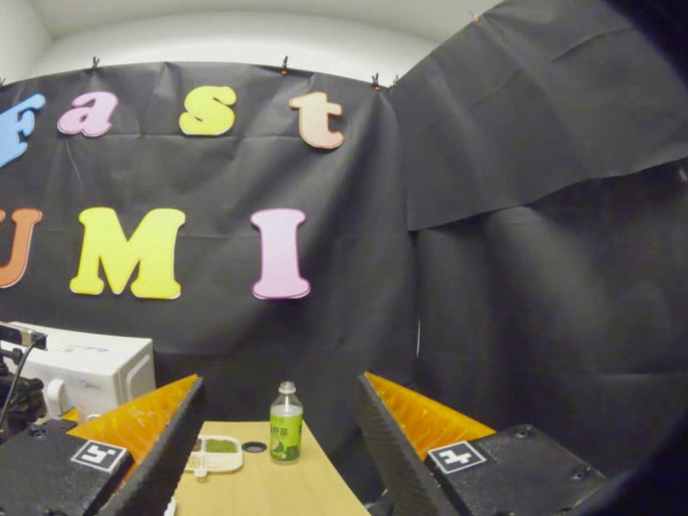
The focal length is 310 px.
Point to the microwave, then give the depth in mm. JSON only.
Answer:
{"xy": [89, 368], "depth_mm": 314}

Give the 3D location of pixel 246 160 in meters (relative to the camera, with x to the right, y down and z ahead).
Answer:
(-0.291, -0.349, 0.875)

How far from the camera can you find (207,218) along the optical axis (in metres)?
0.810

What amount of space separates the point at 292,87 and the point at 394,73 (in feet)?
1.843

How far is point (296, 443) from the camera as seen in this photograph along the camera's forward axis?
18.77 inches

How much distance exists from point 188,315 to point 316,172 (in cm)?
63.1

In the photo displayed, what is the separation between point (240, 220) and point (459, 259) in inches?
25.43

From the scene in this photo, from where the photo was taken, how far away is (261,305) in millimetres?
810

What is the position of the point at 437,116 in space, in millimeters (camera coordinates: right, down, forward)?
(339, -518, 886)

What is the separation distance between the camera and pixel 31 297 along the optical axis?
522mm

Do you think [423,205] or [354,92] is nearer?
[423,205]

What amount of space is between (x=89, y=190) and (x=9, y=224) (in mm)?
326

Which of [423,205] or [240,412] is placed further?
[423,205]

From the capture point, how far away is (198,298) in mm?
756

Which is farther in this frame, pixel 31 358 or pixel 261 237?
pixel 261 237

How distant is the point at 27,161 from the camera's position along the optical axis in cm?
53.8

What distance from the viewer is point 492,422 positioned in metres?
0.633

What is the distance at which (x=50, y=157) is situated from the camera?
1.928 ft
